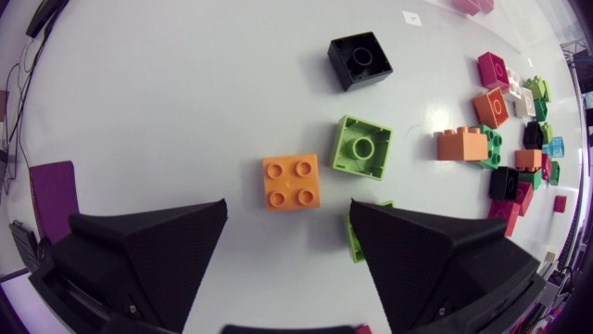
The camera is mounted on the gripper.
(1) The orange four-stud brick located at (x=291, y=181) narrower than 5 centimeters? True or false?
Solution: true
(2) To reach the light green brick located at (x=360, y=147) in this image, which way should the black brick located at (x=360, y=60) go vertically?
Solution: down
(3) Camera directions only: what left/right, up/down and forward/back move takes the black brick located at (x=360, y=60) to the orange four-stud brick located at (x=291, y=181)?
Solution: 4.6 centimeters to the left, 7.7 centimeters down, 0.8 centimeters back
